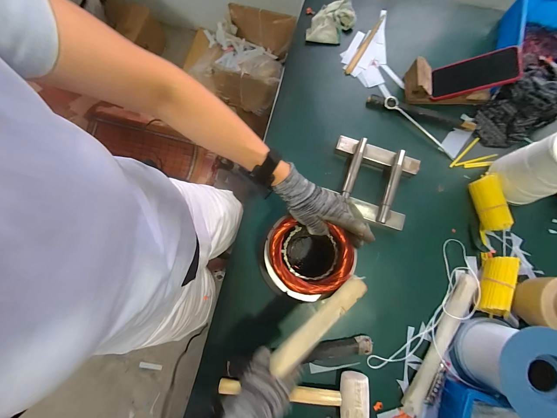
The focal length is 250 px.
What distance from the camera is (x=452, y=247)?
0.57 metres

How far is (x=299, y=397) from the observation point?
0.49 metres

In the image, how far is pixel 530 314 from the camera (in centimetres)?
51.5

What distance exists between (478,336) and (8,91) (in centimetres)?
75.2

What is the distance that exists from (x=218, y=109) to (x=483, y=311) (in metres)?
0.65

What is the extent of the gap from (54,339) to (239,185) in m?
1.15

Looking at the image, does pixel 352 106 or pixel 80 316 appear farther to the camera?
pixel 352 106

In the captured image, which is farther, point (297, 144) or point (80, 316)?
point (297, 144)

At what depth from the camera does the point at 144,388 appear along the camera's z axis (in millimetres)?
1168

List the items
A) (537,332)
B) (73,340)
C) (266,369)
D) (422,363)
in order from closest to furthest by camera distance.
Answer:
(73,340) → (266,369) → (537,332) → (422,363)

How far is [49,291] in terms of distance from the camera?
0.606 ft

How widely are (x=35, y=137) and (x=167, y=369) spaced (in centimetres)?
132.2

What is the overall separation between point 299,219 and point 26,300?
1.001ft

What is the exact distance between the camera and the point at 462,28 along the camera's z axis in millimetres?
698

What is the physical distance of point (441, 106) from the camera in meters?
0.65

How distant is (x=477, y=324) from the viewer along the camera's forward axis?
0.52 metres

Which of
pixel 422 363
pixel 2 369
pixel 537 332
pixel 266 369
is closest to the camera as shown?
pixel 2 369

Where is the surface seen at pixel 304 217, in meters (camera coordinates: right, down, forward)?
(0.040, 0.013, 0.391)

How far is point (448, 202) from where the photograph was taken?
593mm

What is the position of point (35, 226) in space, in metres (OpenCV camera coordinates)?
(-0.168, 0.012, 0.175)

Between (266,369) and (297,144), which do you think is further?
(297,144)

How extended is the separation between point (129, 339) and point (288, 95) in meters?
0.60

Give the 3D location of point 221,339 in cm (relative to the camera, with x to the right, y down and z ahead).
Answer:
(-12.4, 28.4, 55.4)
